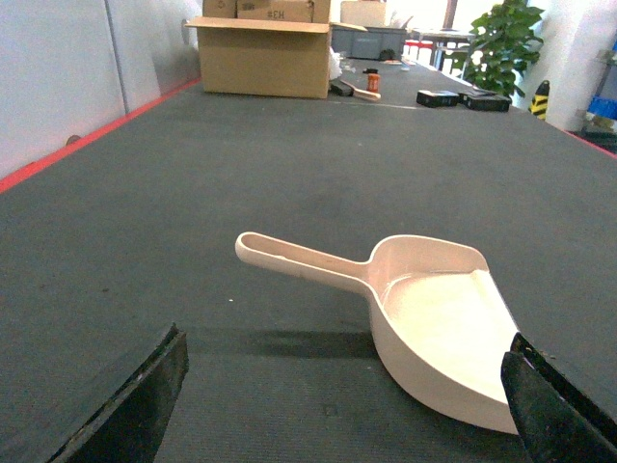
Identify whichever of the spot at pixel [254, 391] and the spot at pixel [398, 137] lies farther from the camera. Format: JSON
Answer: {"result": "spot at pixel [398, 137]"}
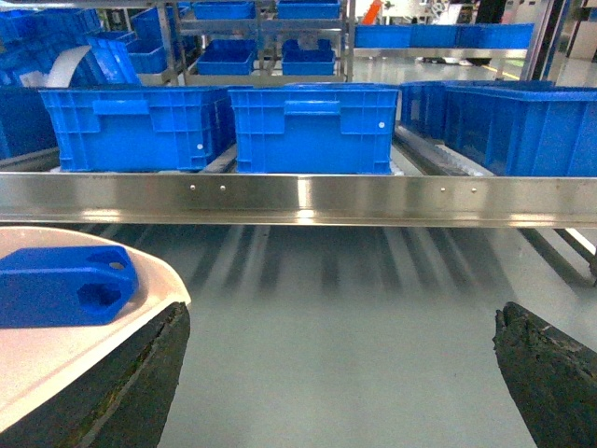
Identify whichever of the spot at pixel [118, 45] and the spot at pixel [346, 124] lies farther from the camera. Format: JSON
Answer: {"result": "spot at pixel [118, 45]"}
